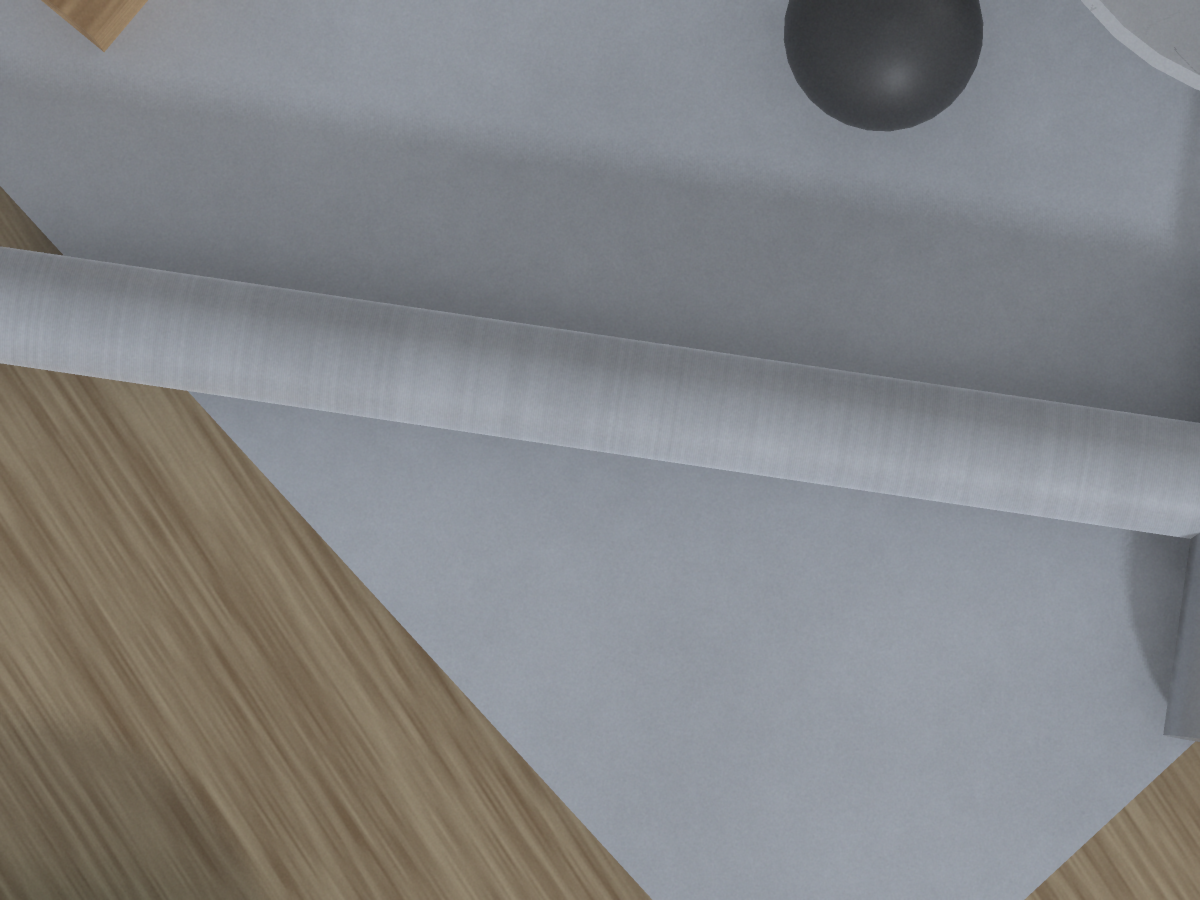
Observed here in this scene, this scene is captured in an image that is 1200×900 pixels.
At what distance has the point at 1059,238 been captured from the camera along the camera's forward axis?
1061 mm

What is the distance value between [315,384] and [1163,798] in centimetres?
20.5

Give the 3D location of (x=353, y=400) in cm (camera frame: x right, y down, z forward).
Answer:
(-5.3, -1.1, 103.9)

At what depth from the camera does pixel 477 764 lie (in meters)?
1.06

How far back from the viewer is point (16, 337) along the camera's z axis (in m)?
1.04

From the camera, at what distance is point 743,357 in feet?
3.42

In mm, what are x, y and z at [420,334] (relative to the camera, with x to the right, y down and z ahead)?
(-38, -25, 1036)

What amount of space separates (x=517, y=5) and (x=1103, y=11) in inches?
5.19

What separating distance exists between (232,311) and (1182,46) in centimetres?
21.1

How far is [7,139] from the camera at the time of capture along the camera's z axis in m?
1.06

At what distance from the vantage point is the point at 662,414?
3.391 feet

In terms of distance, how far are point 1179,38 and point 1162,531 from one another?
0.348ft

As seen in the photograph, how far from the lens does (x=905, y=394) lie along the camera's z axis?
1037 mm

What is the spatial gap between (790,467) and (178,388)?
133 millimetres

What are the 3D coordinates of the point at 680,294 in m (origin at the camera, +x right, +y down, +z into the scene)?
(0.018, -0.034, 1.061)

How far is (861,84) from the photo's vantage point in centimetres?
102.7

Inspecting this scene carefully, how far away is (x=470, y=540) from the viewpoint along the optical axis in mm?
1057

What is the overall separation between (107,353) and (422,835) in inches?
4.92
